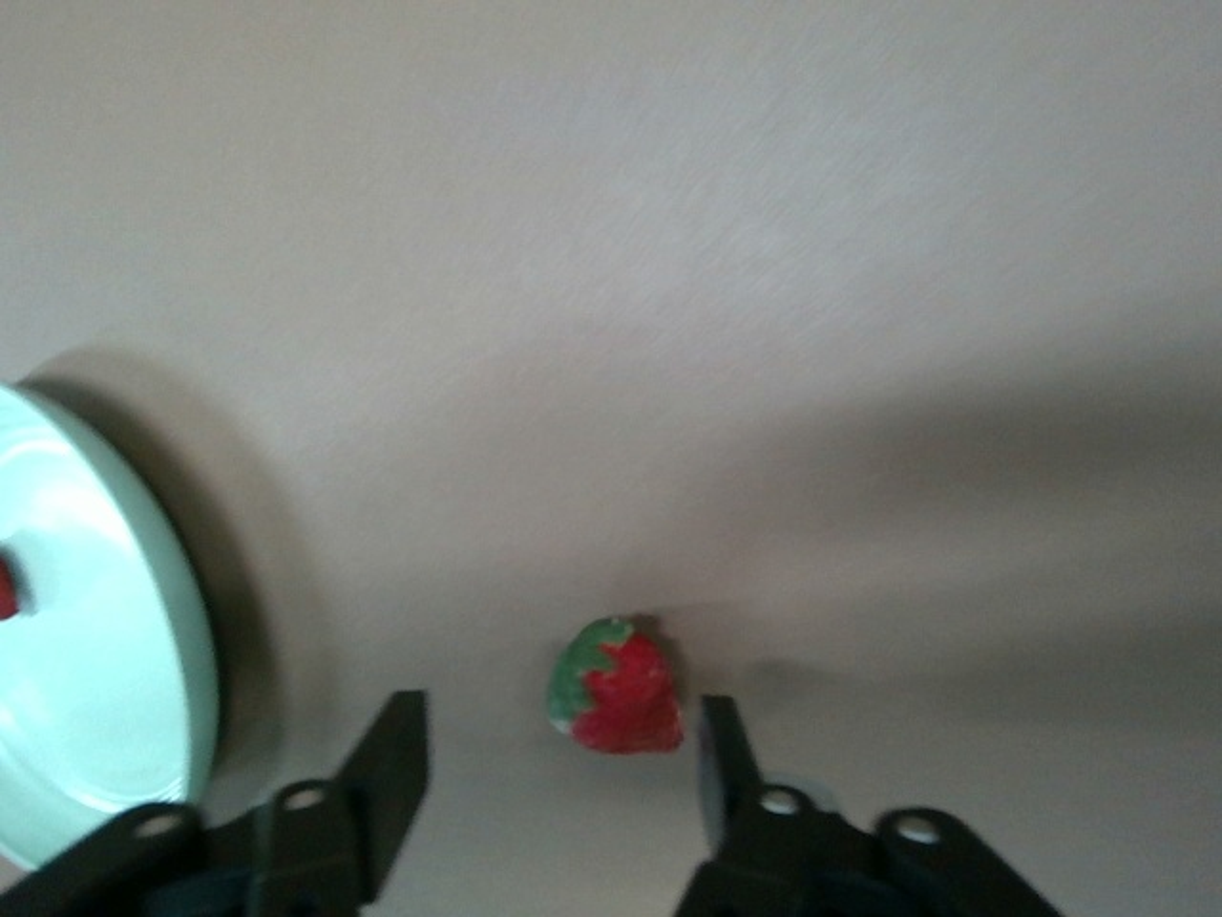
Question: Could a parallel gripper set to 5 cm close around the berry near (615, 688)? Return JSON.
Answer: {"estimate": true}

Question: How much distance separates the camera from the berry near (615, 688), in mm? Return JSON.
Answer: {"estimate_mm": 172}

